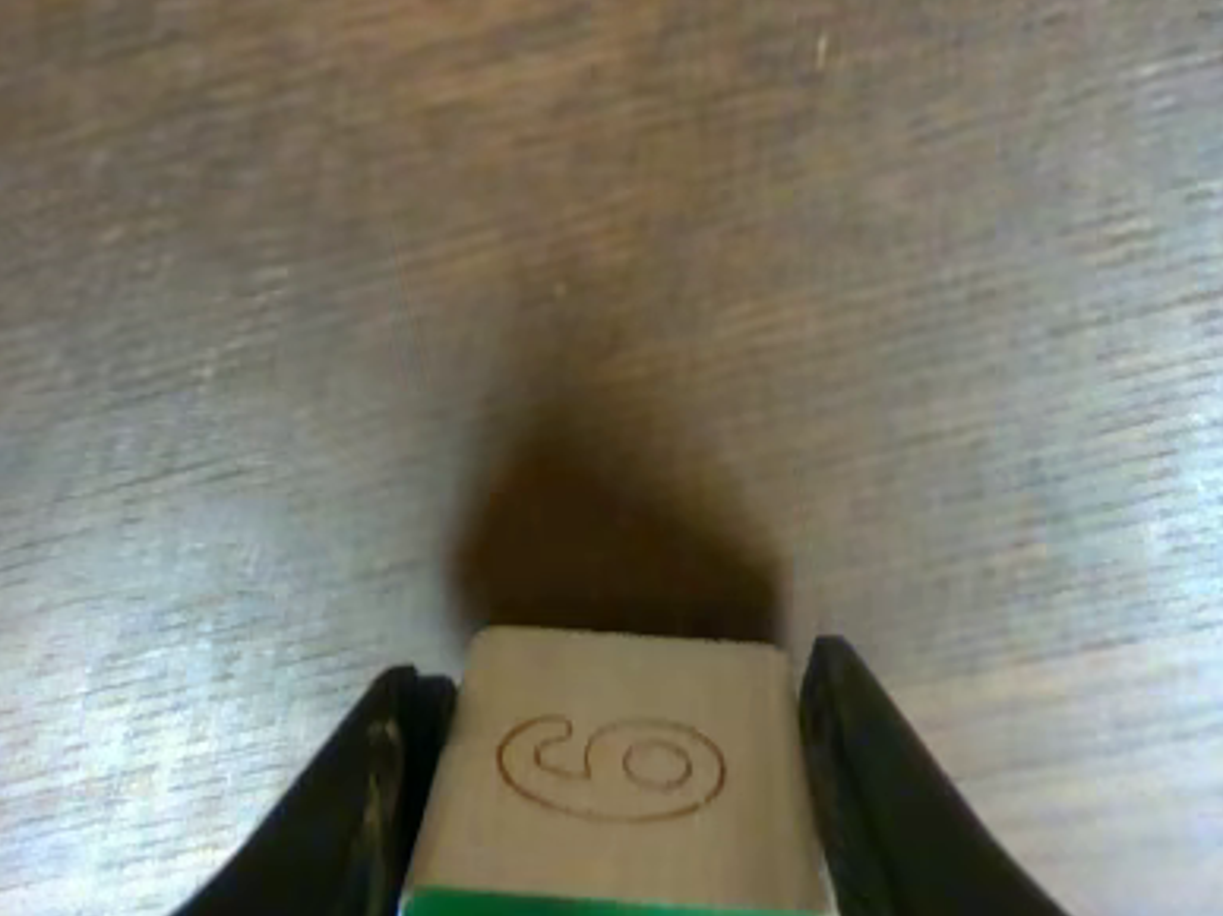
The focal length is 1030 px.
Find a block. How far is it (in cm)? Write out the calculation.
Location: (614, 810)
Edges: (437, 775), (804, 775)
Span in pixels = 804 - 437 = 367 px
True span ~ 2.9 cm
Depth = focal length * true span / span in pixels = 1030 * 2.9 / 367 = 8.1 cm
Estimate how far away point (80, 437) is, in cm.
9.9
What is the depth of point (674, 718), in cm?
8.5
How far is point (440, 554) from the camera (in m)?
0.102
